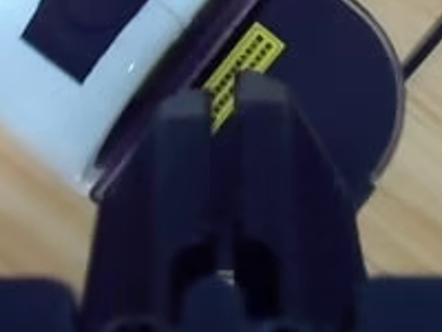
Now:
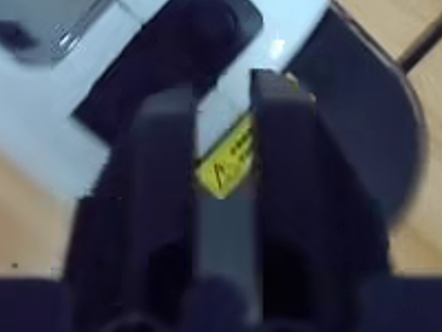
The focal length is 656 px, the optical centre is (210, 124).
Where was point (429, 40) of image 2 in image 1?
[437, 34]
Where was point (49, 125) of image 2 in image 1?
[6, 46]
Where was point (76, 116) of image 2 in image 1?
[26, 37]
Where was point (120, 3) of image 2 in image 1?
out of view
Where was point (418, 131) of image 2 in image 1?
[392, 69]
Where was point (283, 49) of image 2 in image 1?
out of view
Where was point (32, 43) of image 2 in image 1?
out of view
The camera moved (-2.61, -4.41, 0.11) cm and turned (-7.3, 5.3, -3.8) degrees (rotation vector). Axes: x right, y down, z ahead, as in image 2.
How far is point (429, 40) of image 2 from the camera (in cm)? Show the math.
In image 1: (437, 34)
Lens distortion: small
With the camera's turn undone = (437, 34) rotated by (7.3, -5.3, 3.8) degrees = (384, -36)
Shift in y = -36 - 40 = -76 px
Pixels from centre = -36 - 124 = -160 px
Depth = (focal length * move down - pixels from centre * move ahead) / shift = (656 * (-4.41) - (-160) * 0.11) / (-76) = (-2892.96 - (-17.6)) / (-76) = -2875.36 / (-76) = 37.8 cm
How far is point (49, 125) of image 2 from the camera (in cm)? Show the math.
In image 1: (6, 46)
Lens distortion: small
With the camera's turn undone = (6, 46) rotated by (7.3, -5.3, 3.8) degrees = (-60, -61)
Shift in y = -61 - 125 = -186 px
Pixels from centre = -61 - 124 = -185 px
Depth = (focal length * move down - pixels from centre * move ahead) / shift = (656 * (-4.41) - (-185) * 0.11) / (-186) = (-2892.96 - (-20.35)) / (-186) = -2872.61 / (-186) = 15.4 cm
